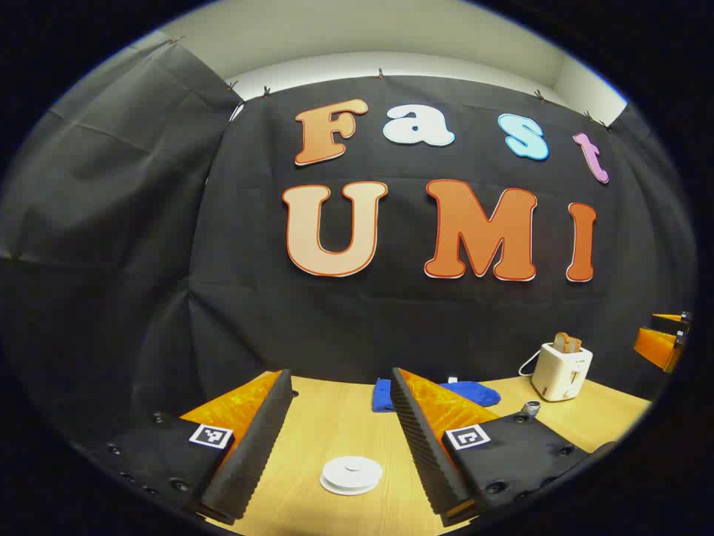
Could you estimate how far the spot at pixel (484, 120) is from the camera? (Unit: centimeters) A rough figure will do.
It's about 62 cm away.
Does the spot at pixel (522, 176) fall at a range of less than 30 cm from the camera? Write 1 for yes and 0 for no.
0
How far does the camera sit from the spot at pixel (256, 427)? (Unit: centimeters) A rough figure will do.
7 cm, roughly.
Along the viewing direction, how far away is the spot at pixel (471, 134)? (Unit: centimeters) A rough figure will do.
The spot at pixel (471, 134) sits about 63 cm away.
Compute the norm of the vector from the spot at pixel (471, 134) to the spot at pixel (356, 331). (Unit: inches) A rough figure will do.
About 33 in apart.
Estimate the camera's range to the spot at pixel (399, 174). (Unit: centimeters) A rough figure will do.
66 cm, roughly.
